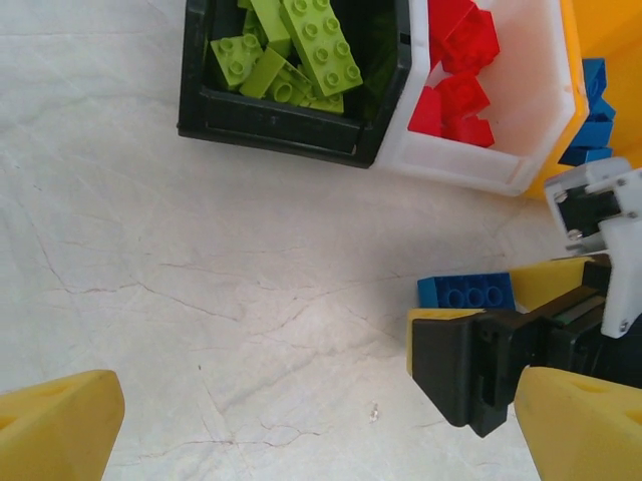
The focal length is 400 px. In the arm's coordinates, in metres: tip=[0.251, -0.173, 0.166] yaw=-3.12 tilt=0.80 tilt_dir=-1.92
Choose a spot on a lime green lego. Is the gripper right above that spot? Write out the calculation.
Lime green lego: pixel (311, 22)
Where the gripper would land: (228, 369)
Gap right in the picture: about 0.032 m
Gap up in the picture: about 0.206 m
Picture right, in the arm's axes = (cos(yaw), sin(yaw)) = (cos(-3.12), sin(-3.12)) = (-1.000, -0.022)
Picture up, in the arm's axes = (-sin(yaw), cos(yaw)) = (0.022, -1.000)
Move = gap right * picture right + gap up * picture up = 0.032 * (-1.000, -0.022) + 0.206 * (0.022, -1.000) = (-0.027, -0.207) m
Target = tip + move = (0.251, -0.173) + (-0.027, -0.207) = (0.224, -0.380) m
Length of the move = sqrt((-0.027)^2 + (-0.207)^2) = 0.209 m
Lined up (within 0.02 m)? 0.209 >= 0.02, so no
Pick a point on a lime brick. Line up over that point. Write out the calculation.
Lime brick: pixel (275, 80)
Where the gripper would land: (228, 369)
Gap right in the picture: about 0.015 m
Gap up in the picture: about 0.170 m
Picture right, in the arm's axes = (cos(yaw), sin(yaw)) = (cos(-3.12), sin(-3.12)) = (-1.000, -0.022)
Picture up, in the arm's axes = (-sin(yaw), cos(yaw)) = (0.022, -1.000)
Move = gap right * picture right + gap up * picture up = 0.015 * (-1.000, -0.022) + 0.170 * (0.022, -1.000) = (-0.011, -0.170) m
Target = tip + move = (0.251, -0.173) + (-0.011, -0.170) = (0.240, -0.343) m
Length of the move = sqrt((-0.011)^2 + (-0.170)^2) = 0.170 m
Lined up before the move (within 0.02 m)? 0.170 >= 0.02, so no
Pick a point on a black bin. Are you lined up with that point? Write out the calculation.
Black bin: pixel (375, 25)
Where the gripper would land: (228, 369)
Gap right in the picture: about 0.072 m
Gap up in the picture: about 0.207 m
Picture right, in the arm's axes = (cos(yaw), sin(yaw)) = (cos(-3.12), sin(-3.12)) = (-1.000, -0.022)
Picture up, in the arm's axes = (-sin(yaw), cos(yaw)) = (0.022, -1.000)
Move = gap right * picture right + gap up * picture up = 0.072 * (-1.000, -0.022) + 0.207 * (0.022, -1.000) = (-0.067, -0.209) m
Target = tip + move = (0.251, -0.173) + (-0.067, -0.209) = (0.184, -0.382) m
Length of the move = sqrt((-0.067)^2 + (-0.209)^2) = 0.219 m
Lined up (within 0.02 m)? 0.219 >= 0.02, so no
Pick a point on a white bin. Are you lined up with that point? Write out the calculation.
White bin: pixel (527, 84)
Where the gripper would land: (228, 369)
Gap right in the picture: about 0.193 m
Gap up in the picture: about 0.193 m
Picture right, in the arm's axes = (cos(yaw), sin(yaw)) = (cos(-3.12), sin(-3.12)) = (-1.000, -0.022)
Picture up, in the arm's axes = (-sin(yaw), cos(yaw)) = (0.022, -1.000)
Move = gap right * picture right + gap up * picture up = 0.193 * (-1.000, -0.022) + 0.193 * (0.022, -1.000) = (-0.189, -0.197) m
Target = tip + move = (0.251, -0.173) + (-0.189, -0.197) = (0.062, -0.370) m
Length of the move = sqrt((-0.189)^2 + (-0.197)^2) = 0.273 m
Lined up (within 0.02 m)? 0.273 >= 0.02, so no
